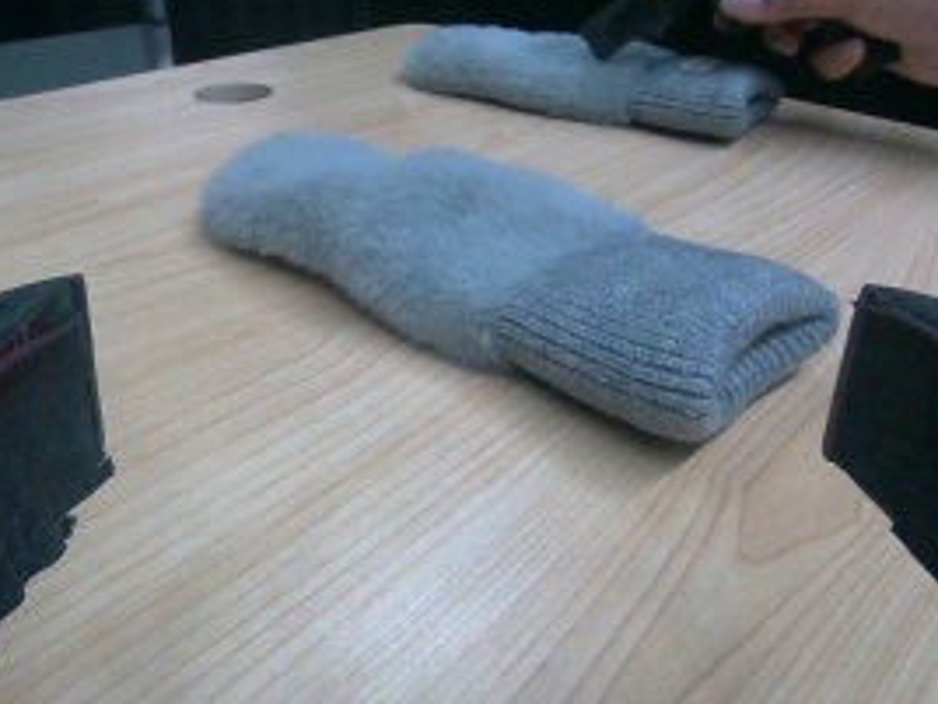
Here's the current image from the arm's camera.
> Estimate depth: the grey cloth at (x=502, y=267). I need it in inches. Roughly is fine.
Approx. 9 in.
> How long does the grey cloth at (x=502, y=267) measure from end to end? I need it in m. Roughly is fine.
Approx. 0.21 m.
